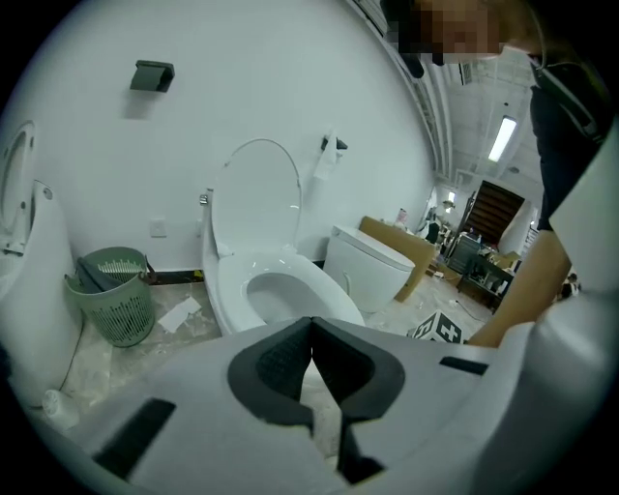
Distance between point (373,180) and point (367,340) please
(Unit: centimeters) 176.3 centimeters
What's the distance to point (196,232) from the camera position? (Unit: centimeters) 69.6 centimeters
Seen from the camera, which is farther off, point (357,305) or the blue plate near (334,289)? Blue plate not visible
Which sits in front relative to the camera, point (406,256) or the toilet near (275,289)? The toilet near (275,289)
